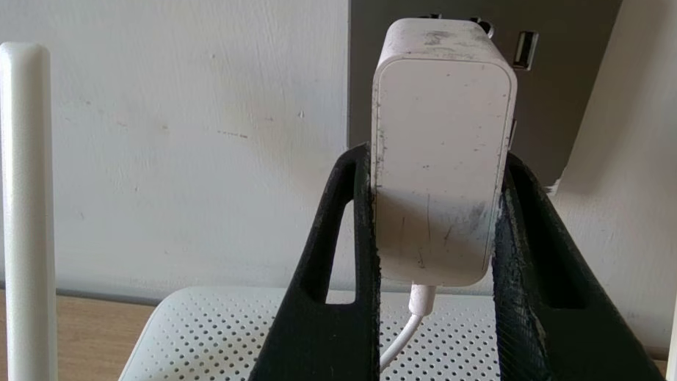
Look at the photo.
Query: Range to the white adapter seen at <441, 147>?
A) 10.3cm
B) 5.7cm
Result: A)
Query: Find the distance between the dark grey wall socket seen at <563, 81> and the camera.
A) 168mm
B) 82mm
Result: A)
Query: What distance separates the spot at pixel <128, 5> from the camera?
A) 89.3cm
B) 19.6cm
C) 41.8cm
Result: B)
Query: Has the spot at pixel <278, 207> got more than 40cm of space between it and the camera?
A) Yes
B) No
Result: B)
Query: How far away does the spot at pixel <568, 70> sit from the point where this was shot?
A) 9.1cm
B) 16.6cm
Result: B)
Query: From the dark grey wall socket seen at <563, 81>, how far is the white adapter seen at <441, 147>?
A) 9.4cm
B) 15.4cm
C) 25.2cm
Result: A)
